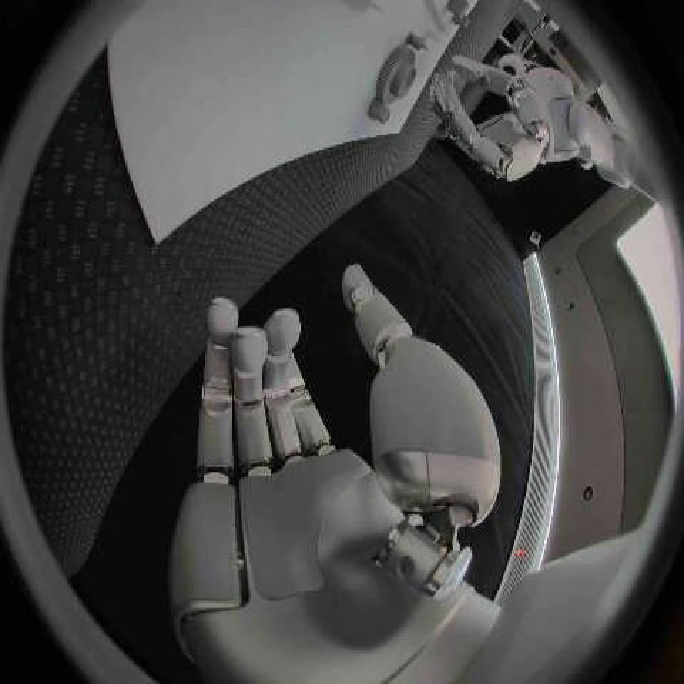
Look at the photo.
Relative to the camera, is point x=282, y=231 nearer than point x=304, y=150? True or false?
False
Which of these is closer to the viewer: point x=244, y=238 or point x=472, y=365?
Point x=244, y=238
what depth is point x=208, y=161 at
2.9 inches
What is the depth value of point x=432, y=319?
32.0 inches
